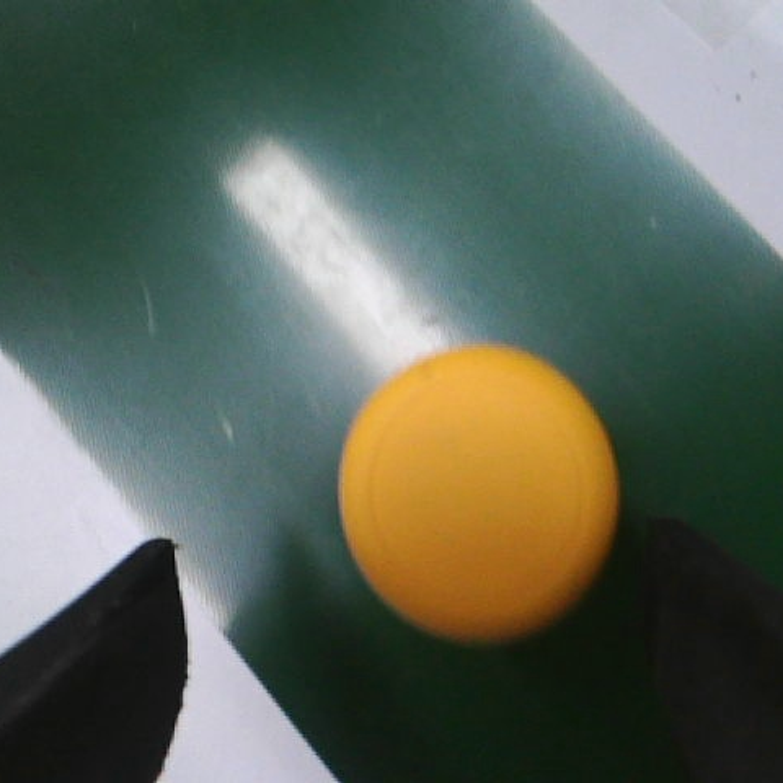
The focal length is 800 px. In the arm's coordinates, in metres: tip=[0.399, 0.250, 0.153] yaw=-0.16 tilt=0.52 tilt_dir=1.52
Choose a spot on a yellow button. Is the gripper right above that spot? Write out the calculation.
Yellow button: pixel (480, 485)
Where the gripper would land: (425, 593)
Error right in the picture: about 0.009 m
Error up in the picture: about 0.016 m
Picture right, in the arm's axes = (cos(yaw), sin(yaw)) = (cos(-0.16), sin(-0.16)) = (0.987, -0.159)
Picture up, in the arm's axes = (-sin(yaw), cos(yaw)) = (0.159, 0.987)
Move = error right * picture right + error up * picture up = 0.009 * (0.987, -0.159) + 0.016 * (0.159, 0.987) = (0.011, 0.014) m
Target = tip + move = (0.399, 0.250) + (0.011, 0.014) = (0.410, 0.264) m
Distance to move = sqrt(0.011^2 + 0.014^2) = 0.018 m
Lined up (within 0.02 m)? 0.018 < 0.02, so yes
